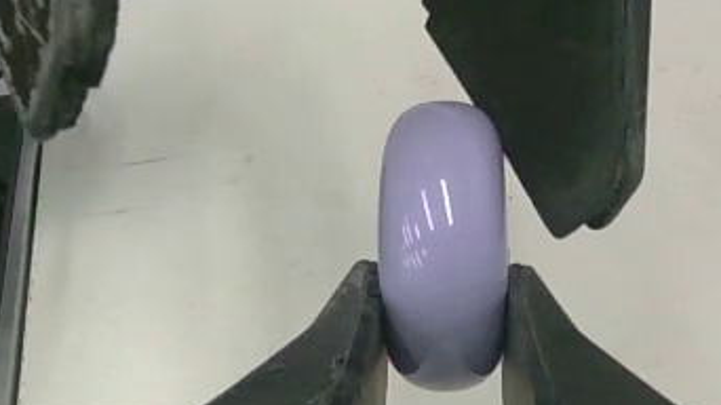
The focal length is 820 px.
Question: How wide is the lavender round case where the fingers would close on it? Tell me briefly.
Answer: The estimated width of the lavender round case is 1.9cm.

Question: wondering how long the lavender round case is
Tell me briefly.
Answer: Physically, the lavender round case is about 4.7cm in length.

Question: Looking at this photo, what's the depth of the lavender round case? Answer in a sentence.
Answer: The camera's distance to the lavender round case comes out to 12.6cm.

